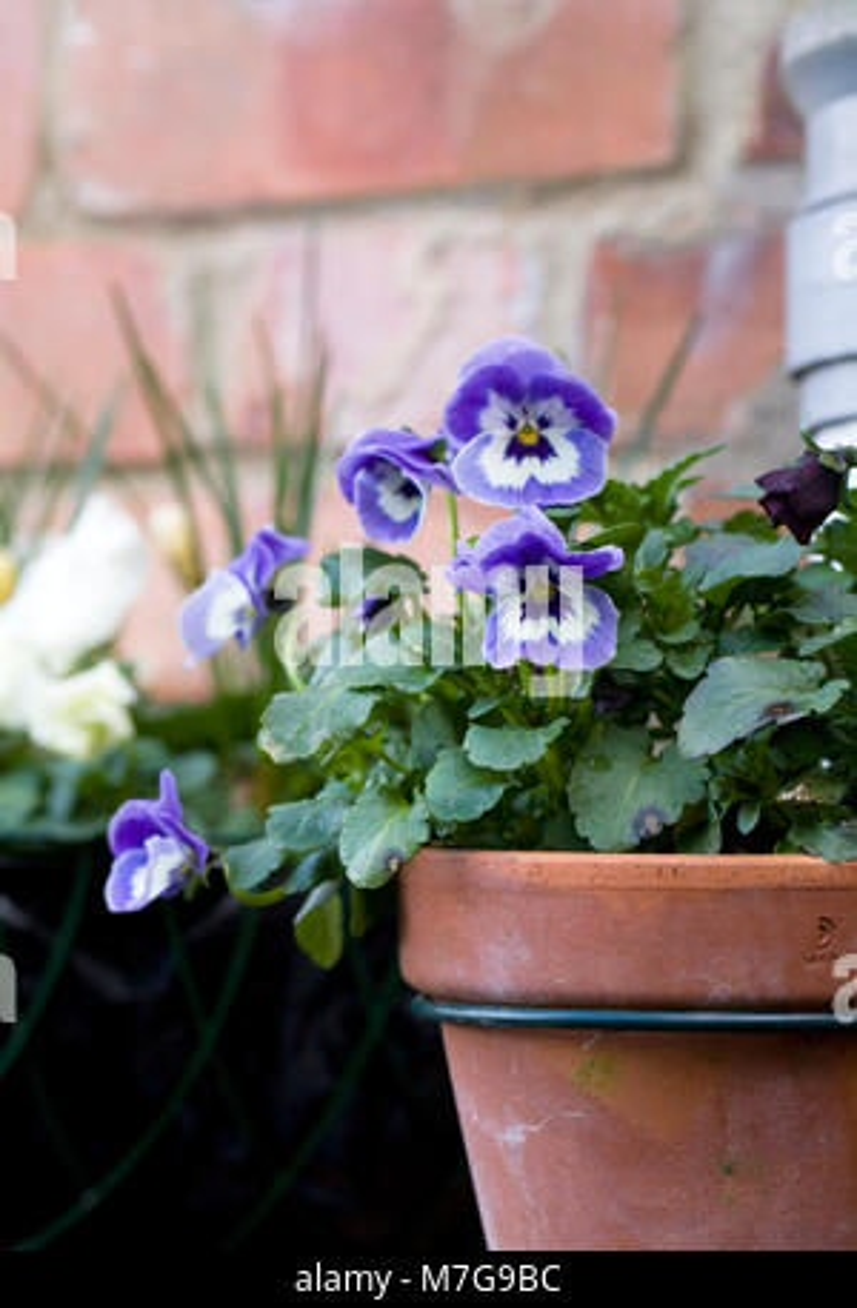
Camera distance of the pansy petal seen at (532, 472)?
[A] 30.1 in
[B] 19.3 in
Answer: [A] 30.1 in
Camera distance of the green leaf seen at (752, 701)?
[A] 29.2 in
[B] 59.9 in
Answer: [A] 29.2 in
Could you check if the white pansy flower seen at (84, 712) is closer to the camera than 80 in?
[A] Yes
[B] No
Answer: [A] Yes
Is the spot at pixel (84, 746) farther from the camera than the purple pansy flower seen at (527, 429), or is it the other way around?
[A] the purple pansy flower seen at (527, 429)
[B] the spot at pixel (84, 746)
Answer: [B] the spot at pixel (84, 746)
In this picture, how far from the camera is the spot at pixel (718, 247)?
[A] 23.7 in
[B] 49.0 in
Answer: [B] 49.0 in
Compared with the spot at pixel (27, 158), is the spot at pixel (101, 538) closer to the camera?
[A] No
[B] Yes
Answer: [B] Yes
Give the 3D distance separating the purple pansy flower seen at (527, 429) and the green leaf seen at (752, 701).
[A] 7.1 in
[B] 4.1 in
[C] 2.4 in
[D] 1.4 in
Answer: [B] 4.1 in
